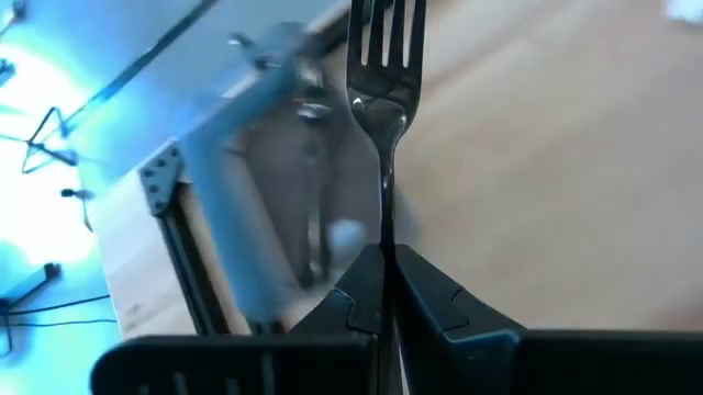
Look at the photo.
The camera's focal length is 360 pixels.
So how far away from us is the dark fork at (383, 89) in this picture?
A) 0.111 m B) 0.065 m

A

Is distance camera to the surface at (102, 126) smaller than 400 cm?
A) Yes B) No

A

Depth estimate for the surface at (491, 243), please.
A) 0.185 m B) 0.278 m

B

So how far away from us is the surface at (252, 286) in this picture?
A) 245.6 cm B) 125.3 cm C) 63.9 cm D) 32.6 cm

D

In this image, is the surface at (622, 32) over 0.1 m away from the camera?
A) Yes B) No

A

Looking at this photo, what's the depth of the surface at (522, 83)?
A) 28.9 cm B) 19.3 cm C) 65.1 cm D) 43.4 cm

A

